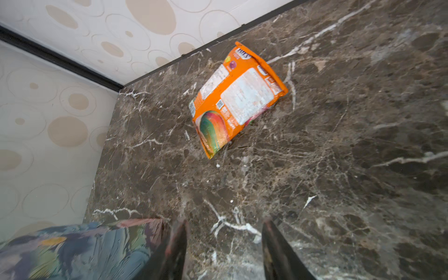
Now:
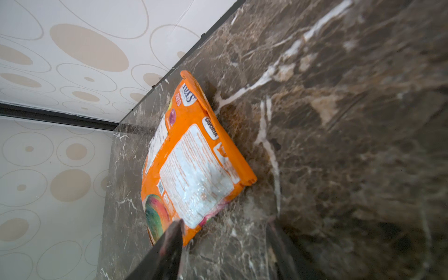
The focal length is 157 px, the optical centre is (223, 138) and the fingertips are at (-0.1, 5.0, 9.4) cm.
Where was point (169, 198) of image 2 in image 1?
[227, 108]
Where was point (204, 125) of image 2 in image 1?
[258, 68]
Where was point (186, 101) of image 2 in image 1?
[244, 57]
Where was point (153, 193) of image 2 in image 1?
[210, 110]
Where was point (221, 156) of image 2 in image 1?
[269, 82]
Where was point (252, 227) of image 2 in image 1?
[277, 121]
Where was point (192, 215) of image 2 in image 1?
[243, 115]
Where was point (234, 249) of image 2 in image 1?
[264, 134]
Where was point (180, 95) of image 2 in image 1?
[237, 54]
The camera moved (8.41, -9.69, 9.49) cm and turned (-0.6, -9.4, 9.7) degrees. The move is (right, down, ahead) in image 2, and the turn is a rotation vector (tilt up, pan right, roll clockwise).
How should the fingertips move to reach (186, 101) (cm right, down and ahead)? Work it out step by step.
In image 1: (244, 57)
Lens distortion: small
Without the rotation = (244, 57) rotated by (0.6, 9.4, -9.7) degrees = (256, 48)
Shift in x = 256 − 186 = 70 px
Pixels from centre = 256 − 223 = 33 px
Depth = (focal length × move right − pixels from centre × move ahead) / shift = (157 × 8.41 − 33 × 9.49) / 70 = (1320.37 − 313.17) / 70 = 1007.2 / 70 = 14.4 cm
Right of the camera ≈ -3.4 cm
Down from the camera ≈ -3.2 cm
From the fingertips = (right, down, depth) − fingertips = (-3.4, -3.2, 14.4) − (-0.1, 5.0, 9.4) = (-3.3, -8.2, 5.0) cm
Would closing now pinch that exact spot? no
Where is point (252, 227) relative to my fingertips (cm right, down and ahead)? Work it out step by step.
In image 1: (277, 121)
Lens distortion: small
Without the rotation = (277, 121) rotated by (0.6, 9.4, -9.7) degrees = (304, 106)
Shift in y = 106 − 227 = -121 px
Pixels from centre = 106 − 138 = -32 px
Depth = (focal length × move down − pixels from centre × move ahead) / shift = (157 × (-9.69) − (-32) × 9.49) / (-121) = (-1521.33 − (-303.68)) / (-121) = -1217.65 / (-121) = 10.1 cm
Right of the camera ≈ 1.9 cm
Down from the camera ≈ 5.4 cm
From the fingertips = (right, down, depth) − fingertips = (1.9, 5.4, 10.1) − (-0.1, 5.0, 9.4) = (2.0, 0.4, 0.7) cm
Would closing now pinch that exact spot? yes
